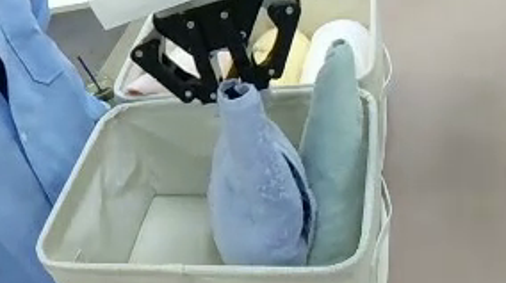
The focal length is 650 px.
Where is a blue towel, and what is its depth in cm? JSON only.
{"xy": [262, 207], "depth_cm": 48.3}
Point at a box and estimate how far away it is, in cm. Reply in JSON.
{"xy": [168, 274], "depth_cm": 49.4}
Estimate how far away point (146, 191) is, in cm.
74.0
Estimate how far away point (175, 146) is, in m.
0.694
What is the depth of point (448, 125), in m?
0.718
